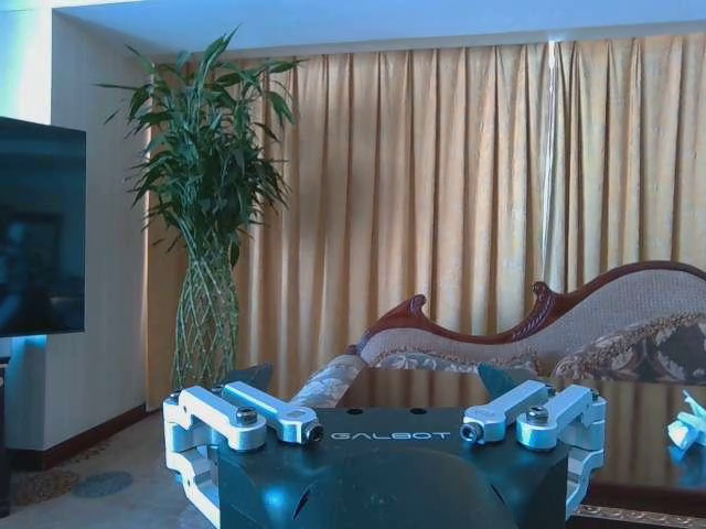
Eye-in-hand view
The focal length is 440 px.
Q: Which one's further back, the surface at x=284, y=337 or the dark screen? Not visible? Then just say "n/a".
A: the surface at x=284, y=337
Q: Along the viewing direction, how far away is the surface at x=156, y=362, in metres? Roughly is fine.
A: about 2.9 meters
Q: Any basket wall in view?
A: nope
